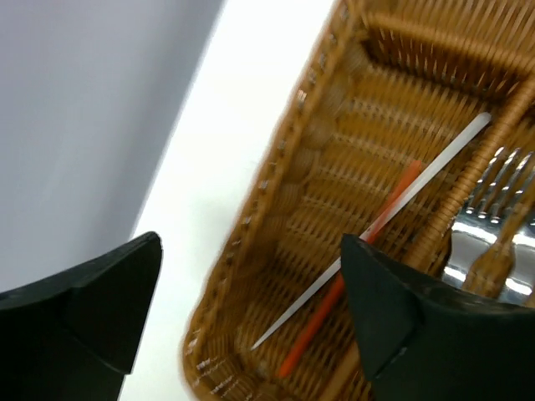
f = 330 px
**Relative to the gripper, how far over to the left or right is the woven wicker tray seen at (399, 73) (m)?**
Right: 0.097 metres

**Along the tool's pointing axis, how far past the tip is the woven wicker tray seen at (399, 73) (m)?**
Approx. 0.124 metres

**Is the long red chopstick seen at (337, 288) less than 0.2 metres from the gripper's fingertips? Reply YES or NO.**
YES

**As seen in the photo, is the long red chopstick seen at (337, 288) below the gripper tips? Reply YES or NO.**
YES

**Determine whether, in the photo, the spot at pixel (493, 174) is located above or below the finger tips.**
Above

